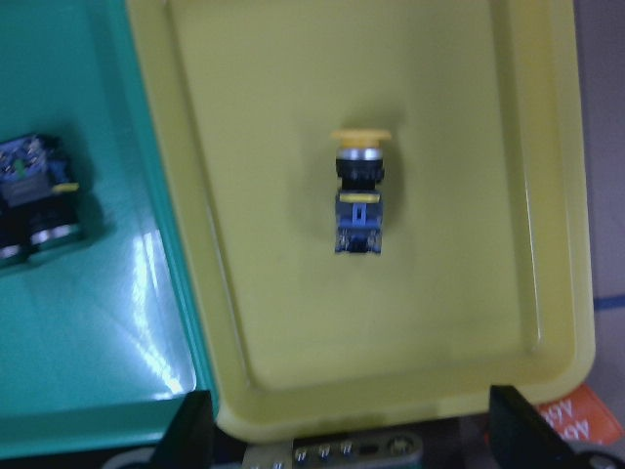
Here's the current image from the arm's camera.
* **the point at 70,240 distance to camera:** 30.9cm
* **the point at 371,304 z-depth:** 33.0cm
* **lens-to-point at 215,131 distance:** 31.6cm
* **straight-line distance the point at 146,106 to the point at 596,50:** 28.8cm
